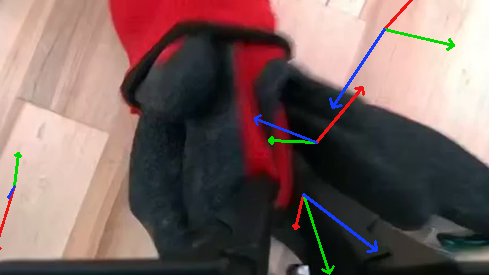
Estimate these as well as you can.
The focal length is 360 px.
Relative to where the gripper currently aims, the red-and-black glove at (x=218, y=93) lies 2 centimetres to the left and 3 centimetres up.
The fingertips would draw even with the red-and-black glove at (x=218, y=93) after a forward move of 1 centimetre.
